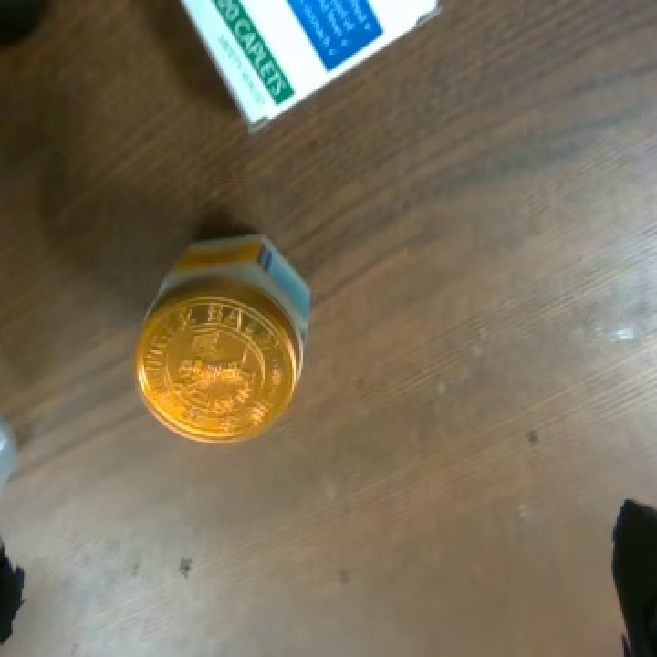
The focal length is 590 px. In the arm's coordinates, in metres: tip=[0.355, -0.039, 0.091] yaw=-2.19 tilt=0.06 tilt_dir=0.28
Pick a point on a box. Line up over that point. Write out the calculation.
Box: at (283, 44)
Going straight down, the gripper lands at: (296, 395)
Gap right in the image ≈ -0.004 m
Gap up in the image ≈ 0.077 m
Image right, in the arm's axes = (cos(yaw), sin(yaw)) = (cos(-2.19), sin(-2.19)) = (-0.580, -0.814)
Image up, in the arm's axes = (-sin(yaw), cos(yaw)) = (0.814, -0.580)
Move = gap right × image right + gap up × image up = -0.004 × (-0.580, -0.814) + 0.077 × (0.814, -0.580) = (0.065, -0.041) m
Target = tip + move = (0.355, -0.039) + (0.065, -0.041) = (0.420, -0.080) m
Length of the move = √(0.065² + (-0.041)²) = 0.077 m
Lined up before moving (within 0.02 m)? 0.077 ≥ 0.02, so no
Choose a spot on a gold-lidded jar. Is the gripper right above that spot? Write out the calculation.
Gold-lidded jar: at (227, 322)
Going straight down, the gripper lands at: (296, 395)
Gap right in the image ≈ -0.016 m
Gap up in the image ≈ 0.018 m
Image right, in the arm's axes = (cos(yaw), sin(yaw)) = (cos(-2.19), sin(-2.19)) = (-0.580, -0.814)
Image up, in the arm's axes = (-sin(yaw), cos(yaw)) = (0.814, -0.580)
Move = gap right × image right + gap up × image up = -0.016 × (-0.580, -0.814) + 0.018 × (0.814, -0.580) = (0.024, 0.003) m
Target = tip + move = (0.355, -0.039) + (0.024, 0.003) = (0.379, -0.036) m
Length of the move = √(0.024² + 0.003²) = 0.024 m
Lined up (within 0.02 m)? 0.024 ≥ 0.02, so no
